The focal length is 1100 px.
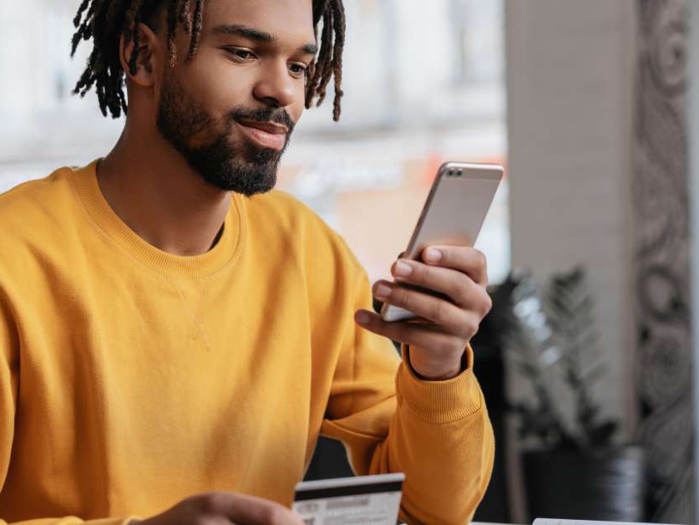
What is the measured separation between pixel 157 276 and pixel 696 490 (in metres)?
2.53

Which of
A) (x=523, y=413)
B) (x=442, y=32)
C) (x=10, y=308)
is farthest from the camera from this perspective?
(x=442, y=32)

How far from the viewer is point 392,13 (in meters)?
4.83

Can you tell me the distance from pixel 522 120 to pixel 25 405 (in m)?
2.62

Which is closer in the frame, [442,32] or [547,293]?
[547,293]

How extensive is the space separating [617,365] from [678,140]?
68 centimetres

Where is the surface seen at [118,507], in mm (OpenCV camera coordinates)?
(-214, 226, 1006)

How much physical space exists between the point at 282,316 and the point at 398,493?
35 cm

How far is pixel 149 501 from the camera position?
3.38 ft

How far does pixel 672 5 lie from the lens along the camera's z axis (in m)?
3.16

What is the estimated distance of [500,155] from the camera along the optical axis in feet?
15.8

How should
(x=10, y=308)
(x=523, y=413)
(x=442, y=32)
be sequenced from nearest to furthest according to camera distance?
(x=10, y=308)
(x=523, y=413)
(x=442, y=32)

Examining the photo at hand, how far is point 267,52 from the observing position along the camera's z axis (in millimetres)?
1064

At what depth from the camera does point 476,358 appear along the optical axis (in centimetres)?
285

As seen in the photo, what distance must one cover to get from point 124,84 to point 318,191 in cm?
371

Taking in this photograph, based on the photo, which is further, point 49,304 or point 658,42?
point 658,42

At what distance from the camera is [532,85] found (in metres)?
3.40

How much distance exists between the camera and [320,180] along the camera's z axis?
4928 millimetres

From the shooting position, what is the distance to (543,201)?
11.1ft

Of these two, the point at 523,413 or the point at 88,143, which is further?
the point at 88,143

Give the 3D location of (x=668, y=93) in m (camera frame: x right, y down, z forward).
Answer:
(0.91, -0.48, 3.16)

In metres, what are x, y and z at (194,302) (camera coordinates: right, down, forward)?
(-0.15, 0.04, 1.07)

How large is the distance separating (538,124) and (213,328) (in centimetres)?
247
